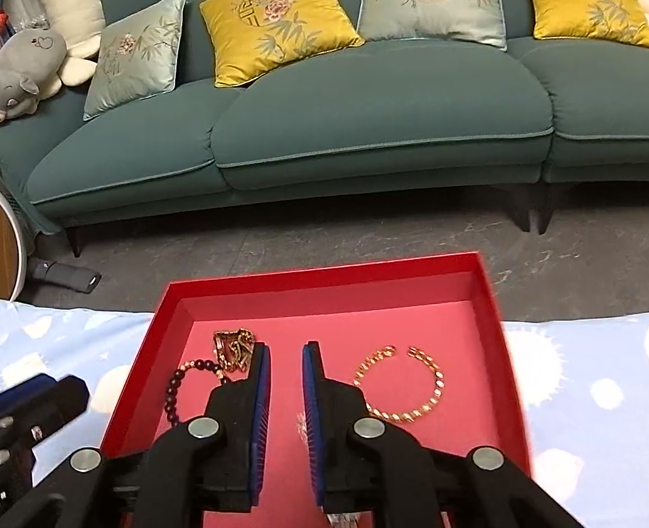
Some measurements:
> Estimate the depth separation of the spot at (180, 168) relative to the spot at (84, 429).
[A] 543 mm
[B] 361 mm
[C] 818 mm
[A]
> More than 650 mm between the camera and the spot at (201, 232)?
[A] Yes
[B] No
[A]
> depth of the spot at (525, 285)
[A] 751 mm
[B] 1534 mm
[A]
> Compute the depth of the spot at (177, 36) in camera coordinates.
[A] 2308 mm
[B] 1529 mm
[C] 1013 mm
[C]
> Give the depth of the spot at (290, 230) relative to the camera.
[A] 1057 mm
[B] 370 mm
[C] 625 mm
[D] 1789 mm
[A]
